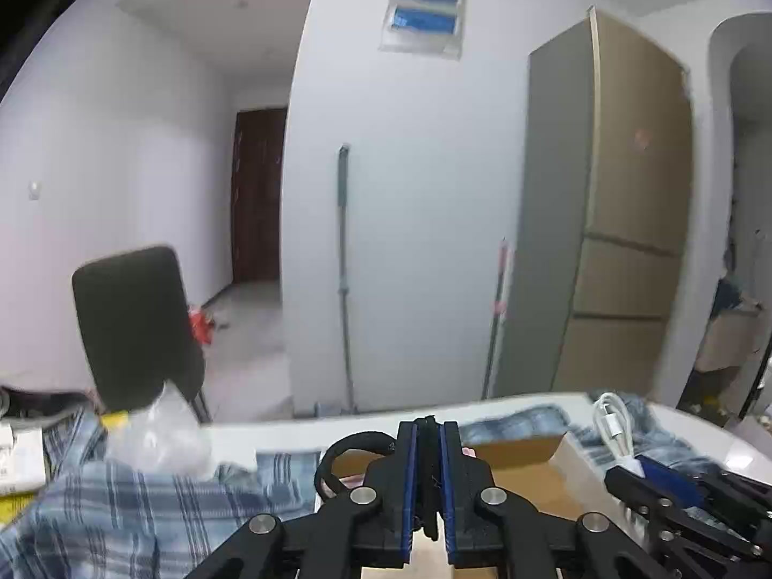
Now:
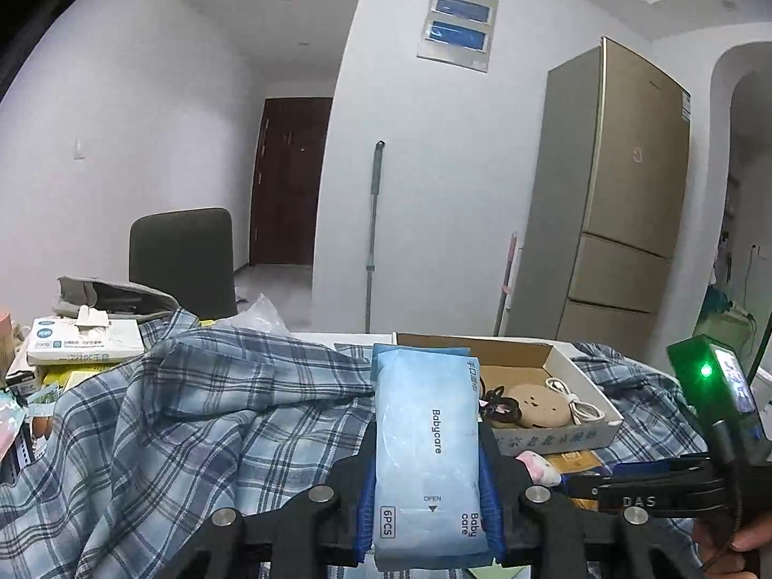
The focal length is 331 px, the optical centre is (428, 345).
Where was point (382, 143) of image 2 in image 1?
[346, 148]
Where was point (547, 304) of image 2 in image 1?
[547, 319]
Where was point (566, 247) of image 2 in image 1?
[565, 253]
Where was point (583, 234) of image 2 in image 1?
[584, 237]
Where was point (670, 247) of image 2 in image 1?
[680, 243]
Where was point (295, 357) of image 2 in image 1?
[185, 510]
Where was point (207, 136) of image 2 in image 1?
[175, 157]
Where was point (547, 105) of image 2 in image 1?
[530, 91]
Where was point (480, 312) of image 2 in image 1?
[472, 331]
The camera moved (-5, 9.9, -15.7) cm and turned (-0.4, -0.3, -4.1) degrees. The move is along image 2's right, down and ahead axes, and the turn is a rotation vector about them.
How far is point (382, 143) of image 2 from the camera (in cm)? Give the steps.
Same point in image 1: (346, 148)
Lens distortion: too large to triangulate
Estimated depth ≈ 118.6 cm
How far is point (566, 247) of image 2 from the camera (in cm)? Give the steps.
Same point in image 1: (565, 253)
Lens distortion: too large to triangulate
Estimated depth ≈ 112.4 cm
